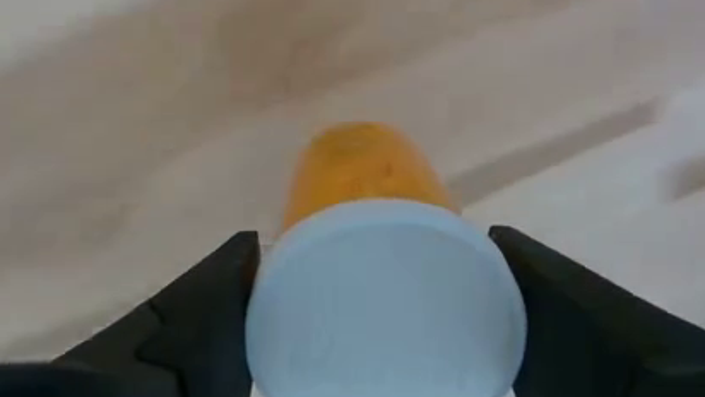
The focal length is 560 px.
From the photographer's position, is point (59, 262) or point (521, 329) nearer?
point (521, 329)

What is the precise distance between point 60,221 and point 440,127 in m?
0.13

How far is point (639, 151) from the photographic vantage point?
0.669 feet

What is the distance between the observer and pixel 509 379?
0.287 feet

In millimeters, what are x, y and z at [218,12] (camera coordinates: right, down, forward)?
(-39, -54, 157)

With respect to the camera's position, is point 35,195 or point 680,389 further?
point 35,195

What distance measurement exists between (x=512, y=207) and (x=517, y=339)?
0.401 ft

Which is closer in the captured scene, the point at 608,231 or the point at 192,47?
the point at 192,47

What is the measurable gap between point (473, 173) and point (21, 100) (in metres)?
0.15

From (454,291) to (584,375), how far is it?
0.064 feet

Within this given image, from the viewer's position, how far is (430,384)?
0.09 m

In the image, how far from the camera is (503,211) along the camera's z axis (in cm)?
20.4

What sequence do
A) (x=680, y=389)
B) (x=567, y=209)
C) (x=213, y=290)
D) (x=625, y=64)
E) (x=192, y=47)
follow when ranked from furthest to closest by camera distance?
(x=567, y=209) > (x=625, y=64) > (x=192, y=47) > (x=213, y=290) > (x=680, y=389)

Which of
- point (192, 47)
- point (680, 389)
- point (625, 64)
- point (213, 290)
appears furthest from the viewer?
point (625, 64)

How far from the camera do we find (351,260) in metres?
0.08

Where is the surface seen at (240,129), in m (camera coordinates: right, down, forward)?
(-0.036, -0.022, 0.172)

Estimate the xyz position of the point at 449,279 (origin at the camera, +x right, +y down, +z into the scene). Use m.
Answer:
(0.014, 0.012, 0.082)

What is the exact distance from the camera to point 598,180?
0.21 meters

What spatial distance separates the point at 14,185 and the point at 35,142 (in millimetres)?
16

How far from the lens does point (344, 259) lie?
8.0 centimetres

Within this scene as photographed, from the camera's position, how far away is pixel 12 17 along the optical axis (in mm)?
146

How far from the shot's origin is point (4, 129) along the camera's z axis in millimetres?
158

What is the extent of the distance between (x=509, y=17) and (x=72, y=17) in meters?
0.13
